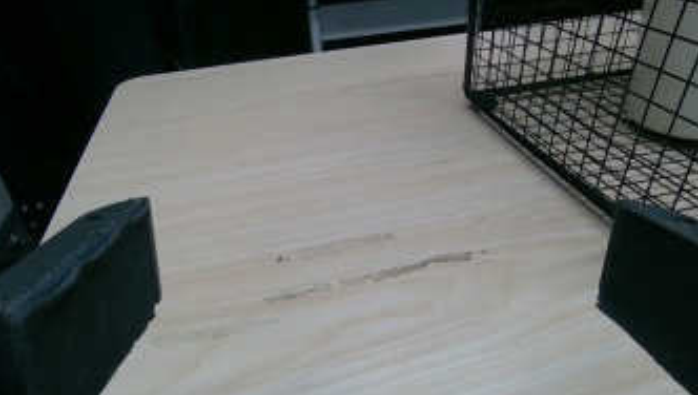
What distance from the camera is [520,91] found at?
0.378 m

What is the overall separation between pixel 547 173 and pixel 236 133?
227mm

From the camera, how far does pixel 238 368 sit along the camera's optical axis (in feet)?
0.584

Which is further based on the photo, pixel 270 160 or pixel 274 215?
pixel 270 160

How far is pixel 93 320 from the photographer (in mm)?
66

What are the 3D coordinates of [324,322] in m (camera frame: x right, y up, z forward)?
(-0.010, -0.053, 0.197)

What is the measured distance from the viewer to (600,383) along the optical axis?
0.161 meters

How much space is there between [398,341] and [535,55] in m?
0.376

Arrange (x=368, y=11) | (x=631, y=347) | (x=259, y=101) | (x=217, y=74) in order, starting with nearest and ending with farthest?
(x=631, y=347) < (x=259, y=101) < (x=217, y=74) < (x=368, y=11)

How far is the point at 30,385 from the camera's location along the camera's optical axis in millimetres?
53

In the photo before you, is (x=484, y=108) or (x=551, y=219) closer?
(x=551, y=219)

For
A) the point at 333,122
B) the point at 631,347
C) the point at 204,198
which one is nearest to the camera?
the point at 631,347

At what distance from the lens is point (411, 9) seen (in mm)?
2059

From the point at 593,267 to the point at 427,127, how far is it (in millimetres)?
166

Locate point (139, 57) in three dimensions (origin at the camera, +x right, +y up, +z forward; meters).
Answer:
(-0.614, 0.410, 1.307)

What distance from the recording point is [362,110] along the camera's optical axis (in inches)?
14.82

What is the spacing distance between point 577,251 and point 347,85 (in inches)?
10.46

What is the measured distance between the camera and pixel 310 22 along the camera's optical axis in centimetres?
201.7

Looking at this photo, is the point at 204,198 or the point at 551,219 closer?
the point at 551,219

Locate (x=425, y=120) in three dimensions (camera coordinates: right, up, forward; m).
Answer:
(0.059, 0.059, 0.352)

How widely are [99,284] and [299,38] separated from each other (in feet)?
7.248

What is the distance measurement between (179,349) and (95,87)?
1.307 meters

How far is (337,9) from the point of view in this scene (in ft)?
6.897
